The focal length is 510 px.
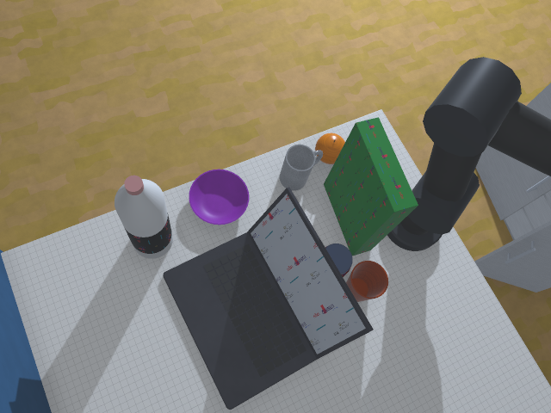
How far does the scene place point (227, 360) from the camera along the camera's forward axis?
1.042 metres

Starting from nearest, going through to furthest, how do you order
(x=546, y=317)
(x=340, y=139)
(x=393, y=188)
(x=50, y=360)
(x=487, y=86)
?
1. (x=487, y=86)
2. (x=393, y=188)
3. (x=50, y=360)
4. (x=340, y=139)
5. (x=546, y=317)

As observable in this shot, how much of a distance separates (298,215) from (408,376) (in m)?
0.432

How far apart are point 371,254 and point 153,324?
1.676 ft

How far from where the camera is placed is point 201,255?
1115 millimetres

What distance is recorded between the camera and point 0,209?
1.811 m

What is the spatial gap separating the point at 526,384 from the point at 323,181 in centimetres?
63.7

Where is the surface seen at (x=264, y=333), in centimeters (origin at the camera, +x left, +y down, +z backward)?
(2.3, 26.8, -107.0)

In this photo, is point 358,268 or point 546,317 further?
point 546,317

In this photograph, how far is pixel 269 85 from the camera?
213.9 cm

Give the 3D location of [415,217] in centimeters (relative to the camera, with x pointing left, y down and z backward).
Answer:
(-29.5, 2.3, -106.9)

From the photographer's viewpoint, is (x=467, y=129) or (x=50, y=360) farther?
(x=50, y=360)

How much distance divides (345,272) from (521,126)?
43.6cm

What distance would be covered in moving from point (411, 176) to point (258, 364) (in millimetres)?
589

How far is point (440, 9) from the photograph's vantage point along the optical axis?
241.0 centimetres

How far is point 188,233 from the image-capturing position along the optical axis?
1.142 metres

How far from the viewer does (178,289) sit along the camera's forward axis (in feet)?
3.550

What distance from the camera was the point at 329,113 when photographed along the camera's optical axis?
2126 mm

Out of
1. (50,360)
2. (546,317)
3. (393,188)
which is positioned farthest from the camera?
(546,317)

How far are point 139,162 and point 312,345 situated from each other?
115.8cm

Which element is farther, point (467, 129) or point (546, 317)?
point (546, 317)

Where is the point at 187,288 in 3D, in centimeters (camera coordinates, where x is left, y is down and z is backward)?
(18.9, 17.6, -108.5)

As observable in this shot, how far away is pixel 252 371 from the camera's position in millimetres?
1040
